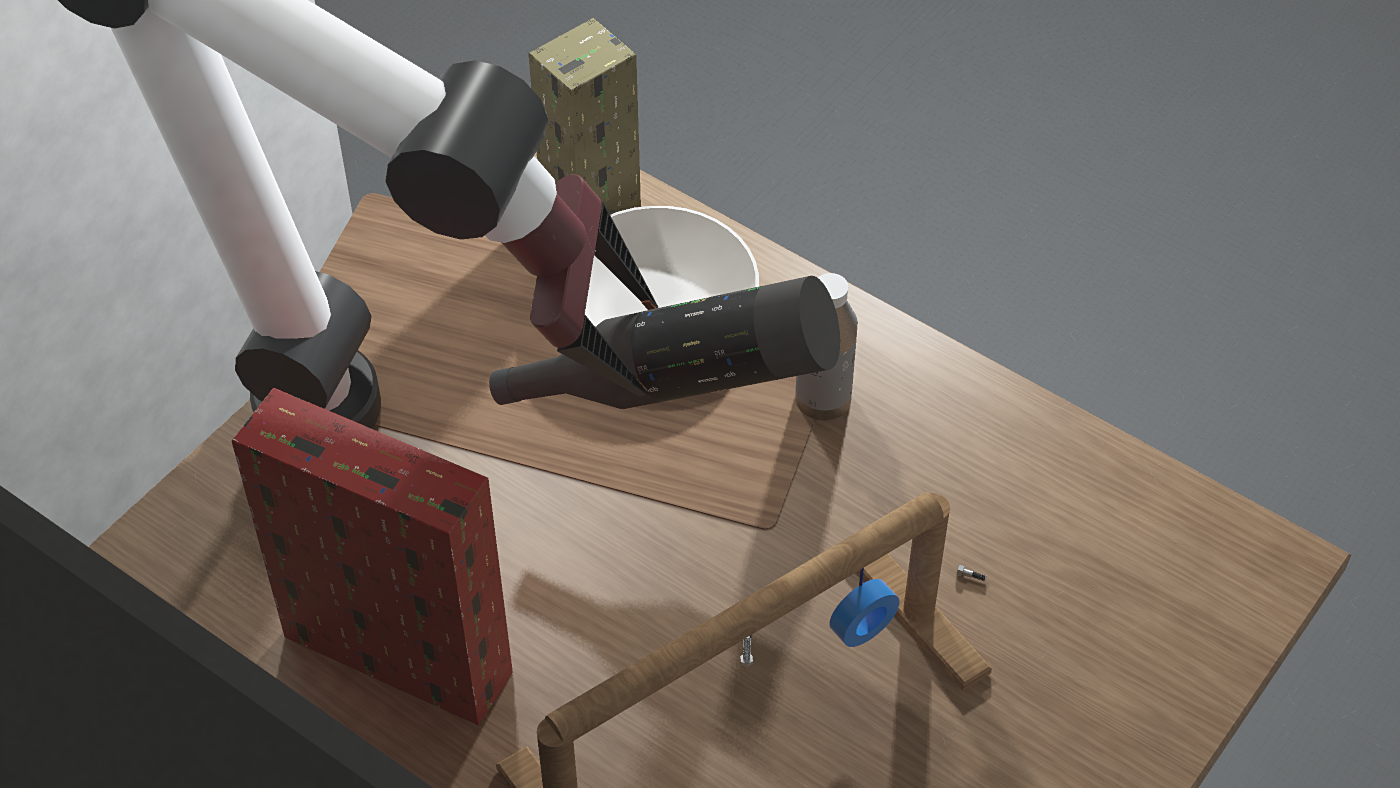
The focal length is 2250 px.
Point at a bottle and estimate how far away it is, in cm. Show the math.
Location: (696, 348)
Edge pixels: (490, 388), (837, 319)
Span in the image = sqrt((837 - 490)^2 + (388 - 319)^2) = 354 px
Real span: about 30.7 cm
Distance = focal length * real span / span in the image = 2250 * 30.7 / 354 = 195.1 cm
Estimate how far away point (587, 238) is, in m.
1.746
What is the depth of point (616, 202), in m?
2.187
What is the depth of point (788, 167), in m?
3.403
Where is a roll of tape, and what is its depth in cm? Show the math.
Location: (864, 612)
Edge pixels: (839, 637), (889, 588)
Span in the image = sqrt((889 - 839)^2 + (637 - 588)^2) = 70 px
Real span: about 5.6 cm
Distance = focal length * real span / span in the image = 2250 * 5.6 / 70 = 180.0 cm
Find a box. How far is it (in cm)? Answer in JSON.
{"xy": [590, 112], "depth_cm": 207.0}
